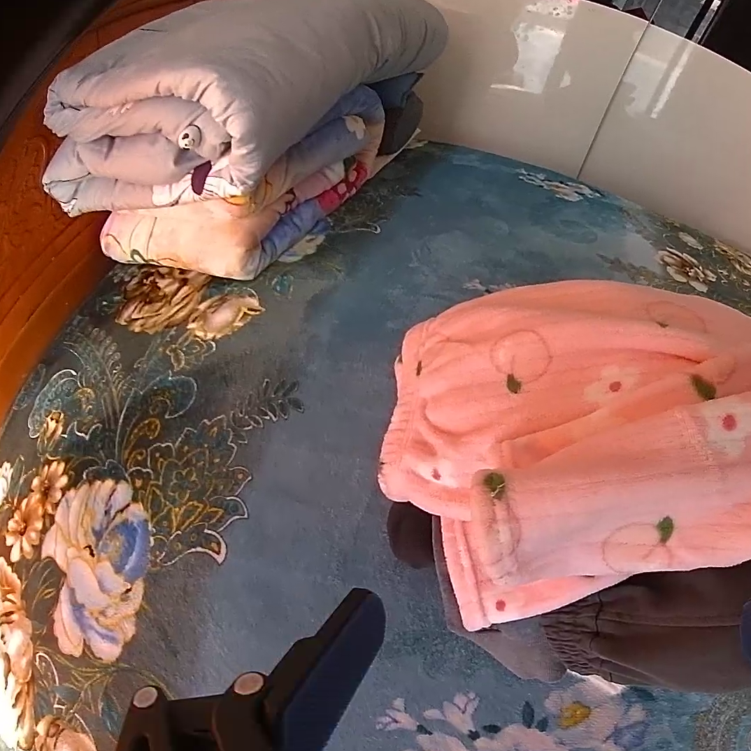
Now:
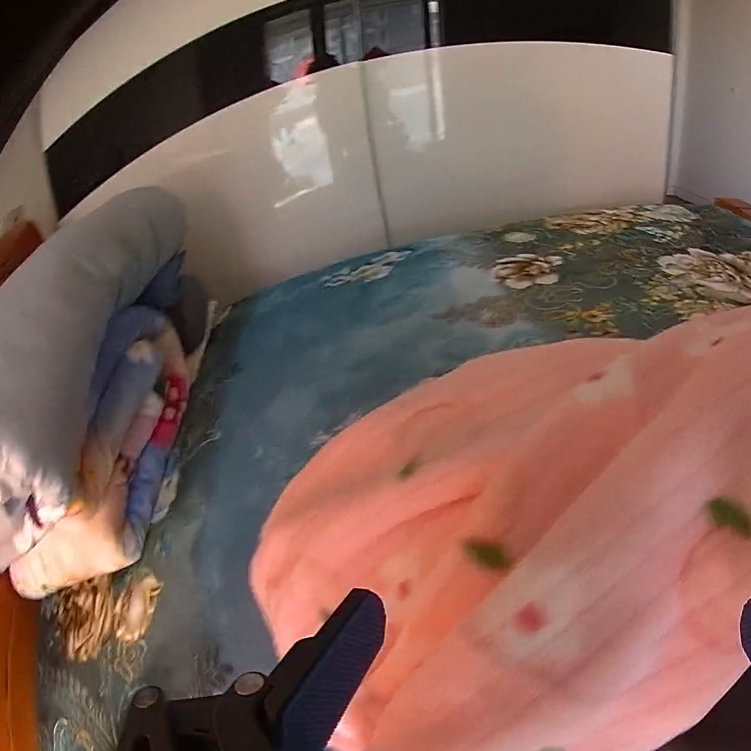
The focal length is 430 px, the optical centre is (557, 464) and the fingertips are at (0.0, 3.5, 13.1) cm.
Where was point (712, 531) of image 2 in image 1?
out of view
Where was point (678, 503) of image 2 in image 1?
out of view
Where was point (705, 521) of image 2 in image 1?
out of view
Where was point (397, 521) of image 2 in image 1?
[633, 346]
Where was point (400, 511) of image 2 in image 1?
[641, 342]
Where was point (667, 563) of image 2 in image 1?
out of view
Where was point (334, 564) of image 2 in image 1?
[557, 348]
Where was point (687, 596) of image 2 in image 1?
out of view
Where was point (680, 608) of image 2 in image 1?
out of view
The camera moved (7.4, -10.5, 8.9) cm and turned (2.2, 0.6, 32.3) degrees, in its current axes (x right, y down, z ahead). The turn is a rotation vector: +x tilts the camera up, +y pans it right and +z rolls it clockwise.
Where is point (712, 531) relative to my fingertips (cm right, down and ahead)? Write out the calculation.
Match in image 1: out of view, so can't triangulate
Estimated depth: about 14.0 cm
Right of the camera: about 5.4 cm
Down from the camera: about 2.3 cm
Offset = (right, down, depth) - fingertips = (5.4, 2.3, 14.0) - (0.0, 3.5, 13.1) = (5.4, -1.2, 0.9) cm
Is that point where the fingertips would close? no
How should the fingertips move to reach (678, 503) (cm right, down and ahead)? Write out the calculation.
Match in image 1: out of view, so can't triangulate
Estimated depth: about 14.0 cm
Right of the camera: about 4.1 cm
Down from the camera: about 1.3 cm
Offset = (right, down, depth) - fingertips = (4.1, 1.3, 14.0) - (0.0, 3.5, 13.1) = (4.1, -2.2, 0.9) cm
Is that point where the fingertips would close? no
